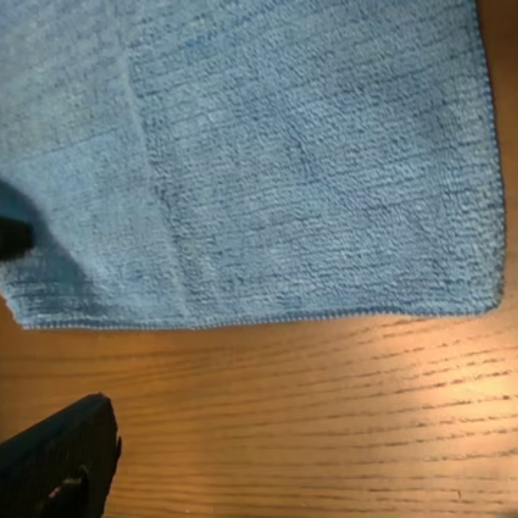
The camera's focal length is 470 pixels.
Q: How far to the side of the end effector does the cloth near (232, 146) lie, in m? Tell me briefly.
A: It comes to 0.038 metres left.
Q: If we only count the gripper's forward direction, how far is the cloth from the fingertips, in m? Tell me briefly.
A: 0.127 metres.
